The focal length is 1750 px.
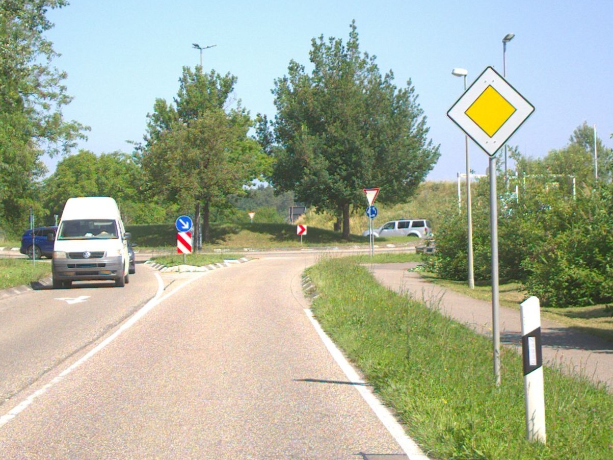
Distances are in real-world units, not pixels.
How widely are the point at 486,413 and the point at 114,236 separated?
1357 inches

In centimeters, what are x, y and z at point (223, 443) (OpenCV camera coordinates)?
(-57, 146, 1196)

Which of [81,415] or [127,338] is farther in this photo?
[127,338]

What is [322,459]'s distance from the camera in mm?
11257

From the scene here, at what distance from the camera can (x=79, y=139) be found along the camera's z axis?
2726 inches

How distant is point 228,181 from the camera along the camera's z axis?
75836 millimetres

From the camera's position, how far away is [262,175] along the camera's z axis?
78.5 metres

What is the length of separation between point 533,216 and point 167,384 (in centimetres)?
3582

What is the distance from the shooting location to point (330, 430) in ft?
42.0

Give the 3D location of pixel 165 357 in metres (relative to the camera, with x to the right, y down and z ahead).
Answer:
(-1.60, 1.43, 19.75)

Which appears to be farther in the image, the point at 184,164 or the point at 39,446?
the point at 184,164

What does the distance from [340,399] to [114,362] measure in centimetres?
450

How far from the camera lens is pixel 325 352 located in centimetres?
2034

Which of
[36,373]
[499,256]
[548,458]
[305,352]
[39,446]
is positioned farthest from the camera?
[499,256]

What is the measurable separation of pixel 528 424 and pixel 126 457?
2822mm

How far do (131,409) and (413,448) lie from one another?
3.22 m

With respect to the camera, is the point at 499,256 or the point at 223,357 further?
the point at 499,256

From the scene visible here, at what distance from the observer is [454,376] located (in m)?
15.1

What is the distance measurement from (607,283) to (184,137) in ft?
132

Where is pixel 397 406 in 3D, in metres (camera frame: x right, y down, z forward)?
(0.76, 1.46, 14.57)

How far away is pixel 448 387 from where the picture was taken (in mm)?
13876

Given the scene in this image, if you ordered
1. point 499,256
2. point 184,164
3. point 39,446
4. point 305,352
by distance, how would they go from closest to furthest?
point 39,446 → point 305,352 → point 499,256 → point 184,164

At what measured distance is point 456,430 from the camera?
11.9 m
